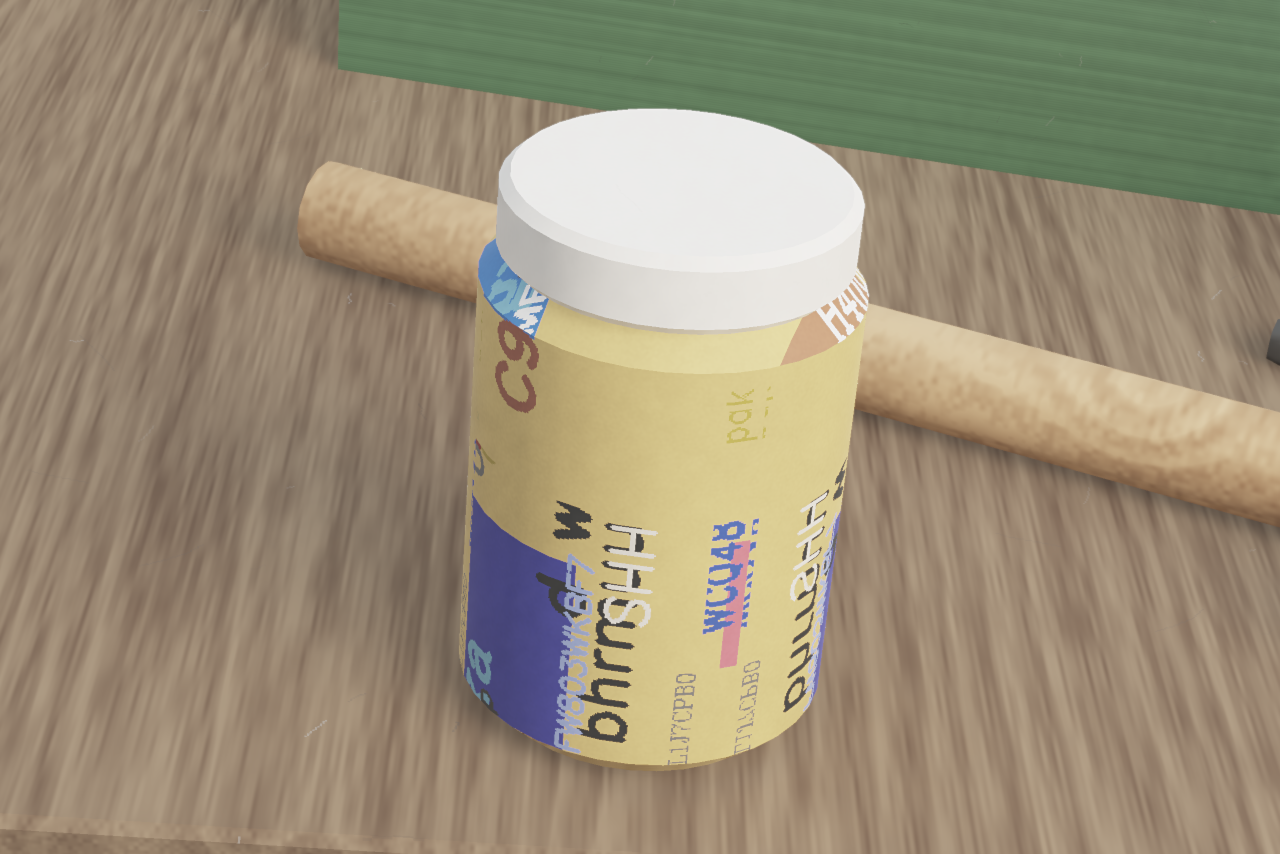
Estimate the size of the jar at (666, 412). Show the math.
True size ~ 12.3 cm
Edges: (648, 770), (682, 110)
Apparent size = sqrt((682 - 648)**2 + (770 - 110)**2) = 661 px
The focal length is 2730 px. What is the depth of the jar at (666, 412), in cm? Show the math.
Distance = focal length * true size / apparent size = 2730 * 12.3 / 661 = 50.8 cm
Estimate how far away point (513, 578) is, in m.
0.500
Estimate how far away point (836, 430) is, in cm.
49.3
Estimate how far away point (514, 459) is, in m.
0.489
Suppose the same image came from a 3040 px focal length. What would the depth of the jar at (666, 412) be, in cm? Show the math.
Distance = focal length * true size / apparent size = 3040 * 12.3 / 661 = 56.6 cm
